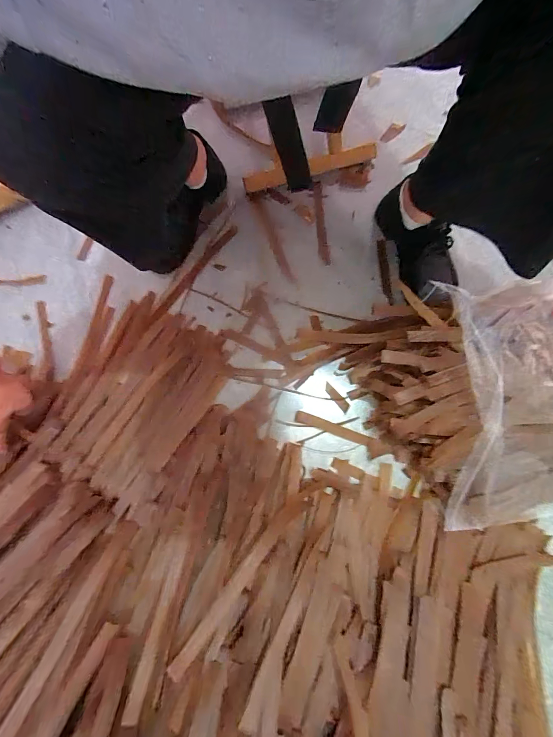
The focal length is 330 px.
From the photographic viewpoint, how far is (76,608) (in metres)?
0.40

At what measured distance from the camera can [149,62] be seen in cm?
19.8

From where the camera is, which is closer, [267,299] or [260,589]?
[260,589]

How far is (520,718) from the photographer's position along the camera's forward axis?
41.3 centimetres

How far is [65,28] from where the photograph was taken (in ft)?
0.56

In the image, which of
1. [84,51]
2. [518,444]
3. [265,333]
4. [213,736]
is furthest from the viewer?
[265,333]

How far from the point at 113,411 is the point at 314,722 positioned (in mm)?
496

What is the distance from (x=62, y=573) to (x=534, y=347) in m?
0.70

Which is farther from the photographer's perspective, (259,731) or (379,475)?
(379,475)

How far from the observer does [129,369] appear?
22.68 inches

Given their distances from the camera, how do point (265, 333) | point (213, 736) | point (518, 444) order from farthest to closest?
point (265, 333)
point (518, 444)
point (213, 736)

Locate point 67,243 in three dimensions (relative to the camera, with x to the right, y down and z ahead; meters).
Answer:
(-0.411, -0.246, 0.639)

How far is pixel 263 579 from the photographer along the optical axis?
0.45 m

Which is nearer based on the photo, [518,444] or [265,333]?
[518,444]

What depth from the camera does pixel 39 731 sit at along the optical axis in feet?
1.09

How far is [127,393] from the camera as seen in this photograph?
55.9 cm

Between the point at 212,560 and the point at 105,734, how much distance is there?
0.19 meters

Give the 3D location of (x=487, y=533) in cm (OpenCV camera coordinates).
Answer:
(32.8, 25.7, 50.6)

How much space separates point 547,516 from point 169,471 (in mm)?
606

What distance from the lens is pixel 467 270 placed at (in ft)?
2.04

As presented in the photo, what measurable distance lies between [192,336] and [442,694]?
624mm

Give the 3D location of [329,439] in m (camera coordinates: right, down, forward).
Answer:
(0.089, 0.121, 0.551)

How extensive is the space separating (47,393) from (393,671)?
0.66 meters
